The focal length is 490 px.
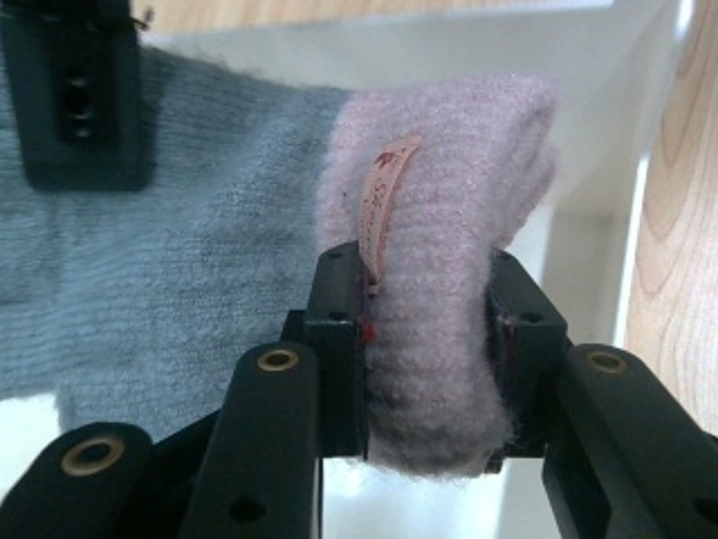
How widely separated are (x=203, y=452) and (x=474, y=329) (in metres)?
0.05

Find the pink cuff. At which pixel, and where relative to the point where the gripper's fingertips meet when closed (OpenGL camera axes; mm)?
(440, 279), offset (3, 6, 26)

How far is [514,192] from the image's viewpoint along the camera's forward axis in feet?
0.36

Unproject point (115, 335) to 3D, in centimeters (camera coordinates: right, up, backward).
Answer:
(-5.4, -1.5, -10.9)

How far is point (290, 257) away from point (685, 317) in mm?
192

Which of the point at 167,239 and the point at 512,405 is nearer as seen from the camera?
the point at 512,405

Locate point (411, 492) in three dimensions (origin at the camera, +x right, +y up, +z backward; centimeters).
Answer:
(2.6, -11.0, -23.8)

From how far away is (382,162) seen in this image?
107mm

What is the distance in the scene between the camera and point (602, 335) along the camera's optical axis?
0.23 meters

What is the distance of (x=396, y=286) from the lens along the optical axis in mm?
91

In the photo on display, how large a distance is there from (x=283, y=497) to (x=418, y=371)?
0.04 meters

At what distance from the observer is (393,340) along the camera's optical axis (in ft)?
0.29

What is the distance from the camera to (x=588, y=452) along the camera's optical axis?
60 mm

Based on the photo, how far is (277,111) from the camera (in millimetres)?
153

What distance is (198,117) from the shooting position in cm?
14.2

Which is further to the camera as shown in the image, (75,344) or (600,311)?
(600,311)

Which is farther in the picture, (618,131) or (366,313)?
(618,131)

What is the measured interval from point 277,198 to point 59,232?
0.06m
